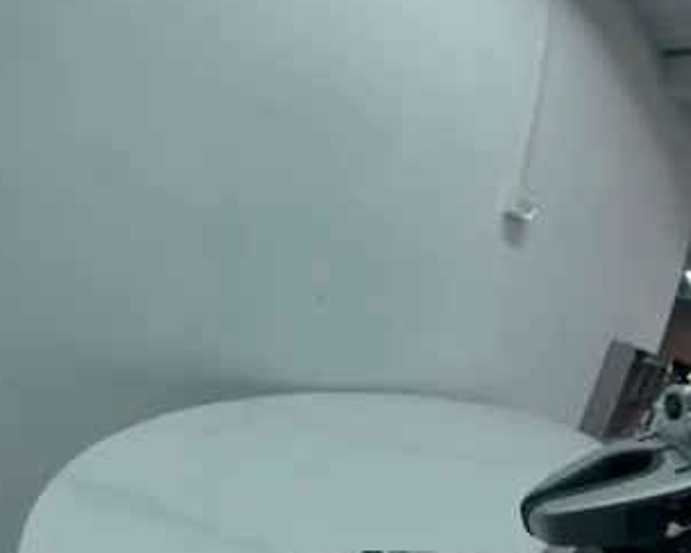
What's the distance to point (423,221) from the camera position? I need it in inches.

34.0 inches.

Estimate the distance from the camera to point (546,101). I need it in inches.

39.8 inches.

Determine whether point (85,435) is positioned farther from the camera than point (410,180). True or false?

False.

Assess if point (53,442) is at a larger distance from the camera than point (517,108). True or false?

False.

